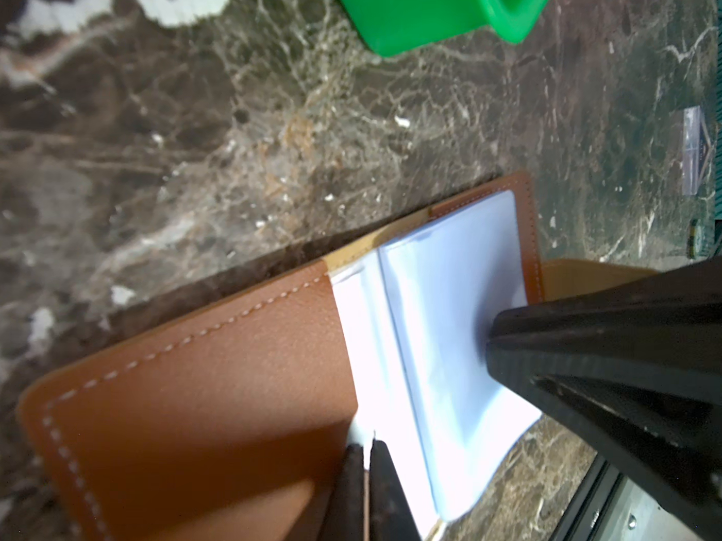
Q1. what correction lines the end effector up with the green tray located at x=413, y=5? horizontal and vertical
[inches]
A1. 0.5 inches to the right, then 4.0 inches up.

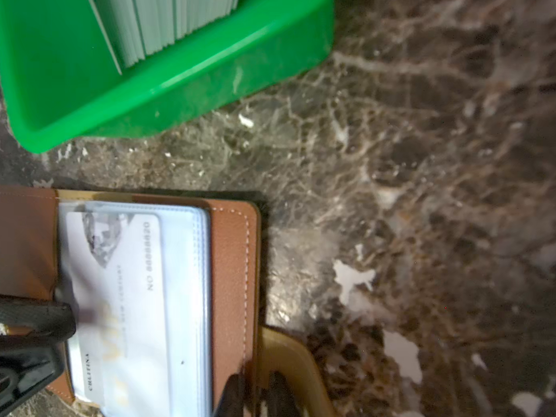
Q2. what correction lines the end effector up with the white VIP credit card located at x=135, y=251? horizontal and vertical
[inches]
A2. 1.7 inches to the left, then 1.4 inches up.

